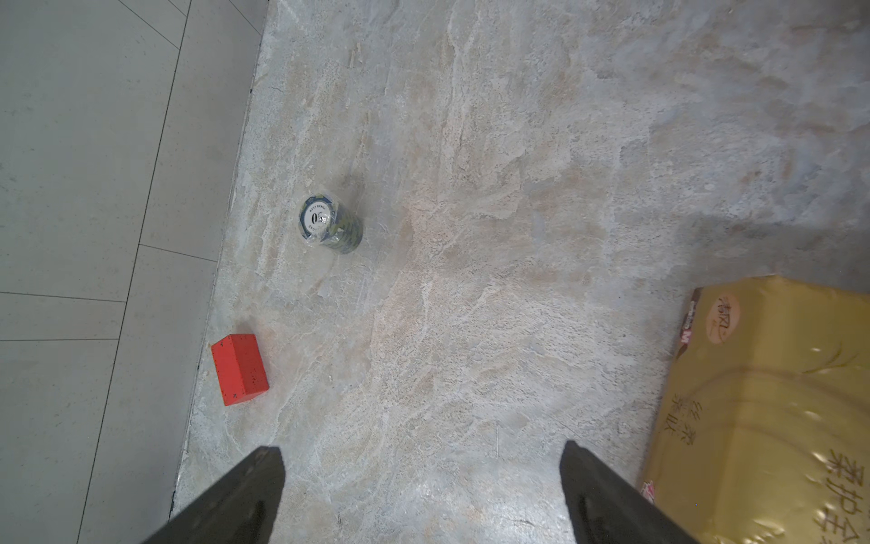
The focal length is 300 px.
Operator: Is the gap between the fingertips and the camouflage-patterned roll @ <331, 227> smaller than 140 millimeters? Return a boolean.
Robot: False
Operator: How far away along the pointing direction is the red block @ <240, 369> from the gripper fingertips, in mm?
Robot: Approx. 157 millimeters.
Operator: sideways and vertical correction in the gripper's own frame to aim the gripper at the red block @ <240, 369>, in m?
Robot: Left 0.170 meters and down 0.105 meters.
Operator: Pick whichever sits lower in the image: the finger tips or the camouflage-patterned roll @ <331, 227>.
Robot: The finger tips.
